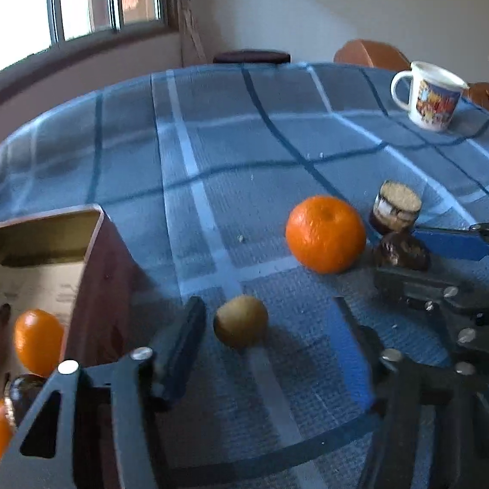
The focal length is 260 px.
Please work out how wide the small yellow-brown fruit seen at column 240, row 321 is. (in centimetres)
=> 2.7 cm
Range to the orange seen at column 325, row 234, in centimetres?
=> 13.5 cm
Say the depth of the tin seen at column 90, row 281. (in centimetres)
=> 9.9 cm
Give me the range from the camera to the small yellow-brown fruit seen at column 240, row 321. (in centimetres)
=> 11.1 cm
